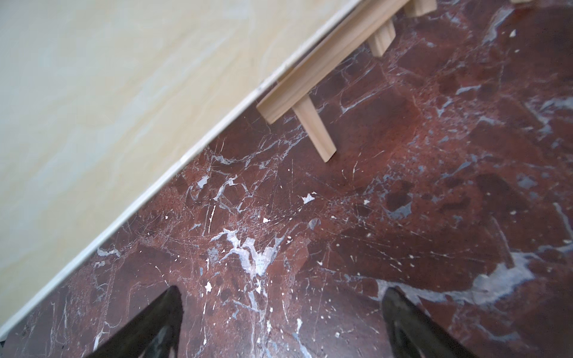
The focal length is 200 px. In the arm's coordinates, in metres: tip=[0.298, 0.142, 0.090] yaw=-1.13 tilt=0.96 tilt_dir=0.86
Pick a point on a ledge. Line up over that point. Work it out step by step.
Ledge: pixel (323, 64)
Spot straight below the gripper: (332, 284)
Offset right in the image ≈ 0.030 m (measured parallel to the ground, though from here the point appears left of the landing spot)
Offset up in the image ≈ 0.116 m
Image right, in the arm's axes = (cos(yaw), sin(yaw)) = (cos(-1.13), sin(-1.13)) = (0.427, -0.904)
Image up, in the arm's axes = (-sin(yaw), cos(yaw)) = (0.904, 0.427)
Move = offset right × image right + offset up × image up = 0.030 × (0.427, -0.904) + 0.116 × (0.904, 0.427) = (0.118, 0.022) m
Target = tip + move = (0.298, 0.142) + (0.118, 0.022) = (0.416, 0.164) m
Length of the move = √(0.118² + 0.022²) = 0.120 m
Already lined up (within 0.02 m)? 0.120 ≥ 0.02, so no
